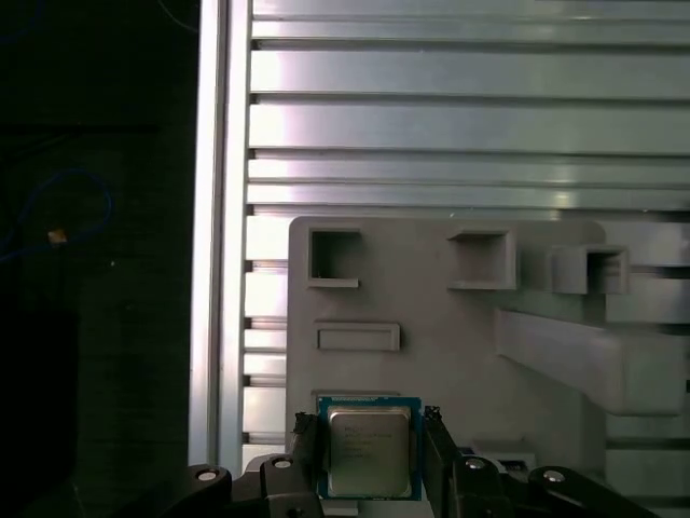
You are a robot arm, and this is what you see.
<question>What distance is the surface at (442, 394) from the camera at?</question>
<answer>0.288 m</answer>
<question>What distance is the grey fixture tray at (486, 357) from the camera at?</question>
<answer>0.289 m</answer>
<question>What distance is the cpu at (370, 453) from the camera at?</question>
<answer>0.149 m</answer>
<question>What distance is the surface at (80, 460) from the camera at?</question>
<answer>1.127 m</answer>
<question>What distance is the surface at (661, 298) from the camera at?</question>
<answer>0.296 m</answer>
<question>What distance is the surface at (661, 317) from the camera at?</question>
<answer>0.296 m</answer>
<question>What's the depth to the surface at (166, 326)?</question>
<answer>1.144 m</answer>
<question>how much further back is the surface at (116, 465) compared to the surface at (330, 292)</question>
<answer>0.833 m</answer>
